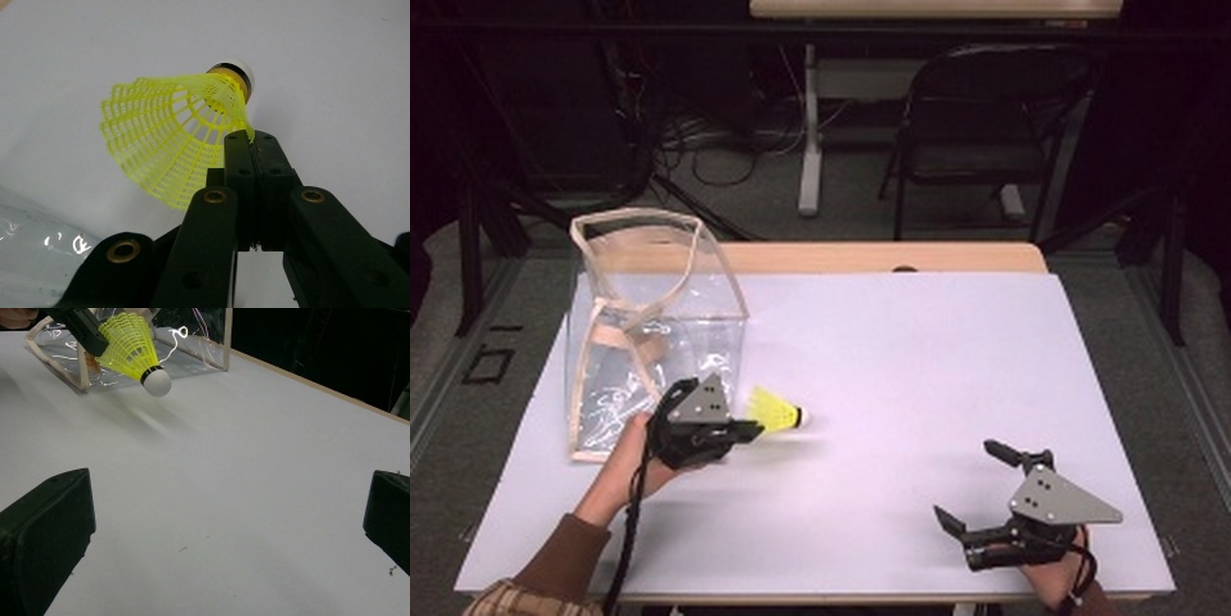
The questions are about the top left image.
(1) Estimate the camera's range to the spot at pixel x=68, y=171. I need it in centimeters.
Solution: around 19.7 cm
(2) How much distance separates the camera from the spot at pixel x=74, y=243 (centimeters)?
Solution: around 17.1 cm
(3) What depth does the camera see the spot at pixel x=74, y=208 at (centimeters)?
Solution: around 18.2 cm
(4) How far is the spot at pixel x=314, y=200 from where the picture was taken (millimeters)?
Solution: around 71 mm
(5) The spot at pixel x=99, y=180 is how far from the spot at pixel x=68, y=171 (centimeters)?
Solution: around 2.5 cm
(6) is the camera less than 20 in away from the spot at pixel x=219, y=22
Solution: yes
